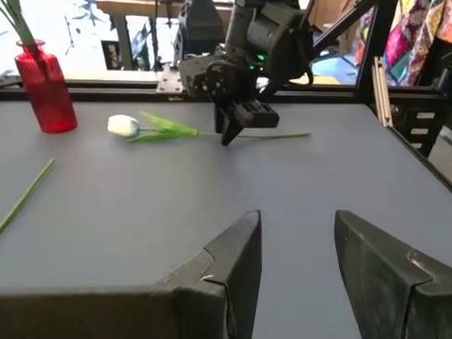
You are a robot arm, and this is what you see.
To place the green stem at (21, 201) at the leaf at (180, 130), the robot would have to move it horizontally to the right in the image.
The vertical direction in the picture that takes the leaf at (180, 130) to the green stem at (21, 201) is down.
